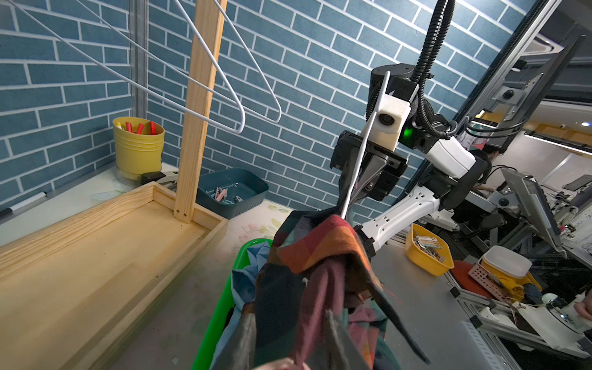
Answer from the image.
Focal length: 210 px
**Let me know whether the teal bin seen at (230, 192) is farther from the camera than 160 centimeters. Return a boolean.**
false

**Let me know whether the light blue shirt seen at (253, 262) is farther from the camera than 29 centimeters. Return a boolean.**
true

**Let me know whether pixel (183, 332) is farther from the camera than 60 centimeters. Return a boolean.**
false

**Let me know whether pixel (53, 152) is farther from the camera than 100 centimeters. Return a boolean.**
false

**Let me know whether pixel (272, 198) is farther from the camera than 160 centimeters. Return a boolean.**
false

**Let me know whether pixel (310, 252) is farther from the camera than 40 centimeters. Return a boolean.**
false

